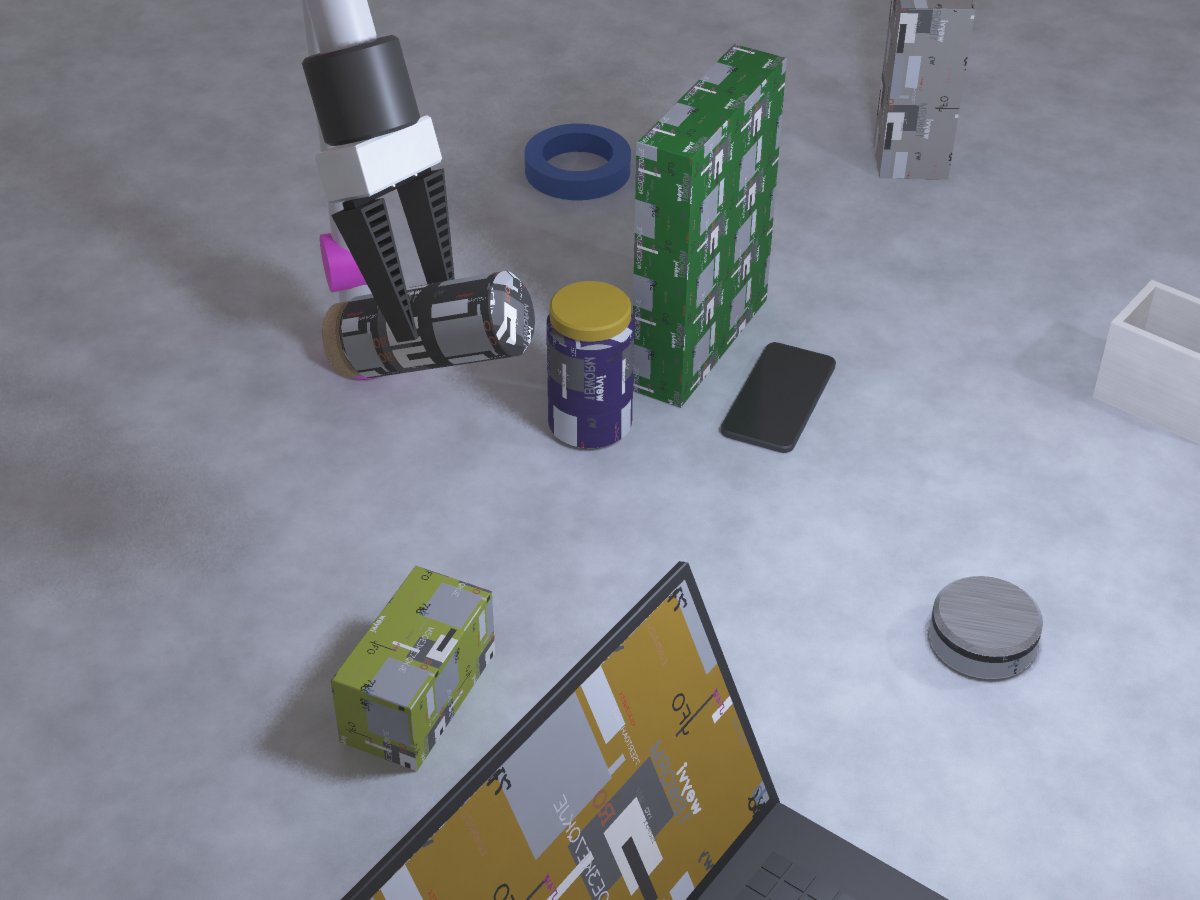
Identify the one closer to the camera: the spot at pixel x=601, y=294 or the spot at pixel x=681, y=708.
The spot at pixel x=681, y=708.

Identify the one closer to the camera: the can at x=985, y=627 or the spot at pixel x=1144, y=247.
The can at x=985, y=627.

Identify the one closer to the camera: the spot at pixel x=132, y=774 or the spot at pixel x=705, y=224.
The spot at pixel x=132, y=774.

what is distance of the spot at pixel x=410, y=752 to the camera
Close to 4.3 ft.

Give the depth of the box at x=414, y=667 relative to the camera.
I'd estimate 4.2 ft.

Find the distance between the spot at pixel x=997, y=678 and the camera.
It's roughly 4.5 ft from the lens.

